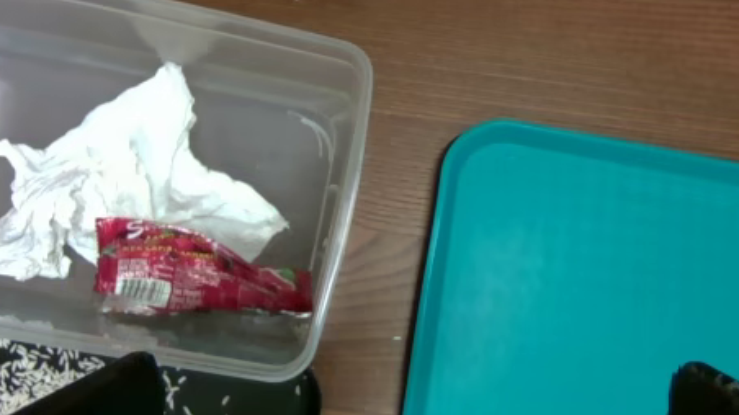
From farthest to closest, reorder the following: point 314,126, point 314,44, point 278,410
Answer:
point 314,126
point 278,410
point 314,44

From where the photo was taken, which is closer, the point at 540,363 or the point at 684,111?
the point at 540,363

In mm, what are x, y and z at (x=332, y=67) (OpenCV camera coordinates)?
(-21, -83, 315)

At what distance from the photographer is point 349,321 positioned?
0.371 meters

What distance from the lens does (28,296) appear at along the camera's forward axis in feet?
1.198

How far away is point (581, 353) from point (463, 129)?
0.183 meters

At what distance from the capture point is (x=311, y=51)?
303mm

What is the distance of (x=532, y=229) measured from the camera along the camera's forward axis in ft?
1.252

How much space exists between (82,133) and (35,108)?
5.6cm

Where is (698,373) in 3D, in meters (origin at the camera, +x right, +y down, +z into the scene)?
(0.054, 0.027, 0.083)

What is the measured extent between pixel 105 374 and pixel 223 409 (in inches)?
11.63

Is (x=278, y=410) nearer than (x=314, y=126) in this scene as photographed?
Yes

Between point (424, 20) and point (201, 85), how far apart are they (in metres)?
0.173

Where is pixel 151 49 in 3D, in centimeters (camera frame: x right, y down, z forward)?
(-14.5, -10.6, 36.5)

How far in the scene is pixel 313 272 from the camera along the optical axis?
0.370 metres

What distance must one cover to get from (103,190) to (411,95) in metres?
0.217

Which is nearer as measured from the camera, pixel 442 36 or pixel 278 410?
pixel 278 410

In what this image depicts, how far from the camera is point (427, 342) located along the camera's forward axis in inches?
14.31

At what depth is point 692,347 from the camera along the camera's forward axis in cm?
37.0

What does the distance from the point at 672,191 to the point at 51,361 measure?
17.74 inches

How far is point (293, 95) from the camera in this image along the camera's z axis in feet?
1.249

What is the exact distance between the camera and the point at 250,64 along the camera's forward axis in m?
0.358

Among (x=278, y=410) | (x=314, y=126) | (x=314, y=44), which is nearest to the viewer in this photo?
(x=314, y=44)
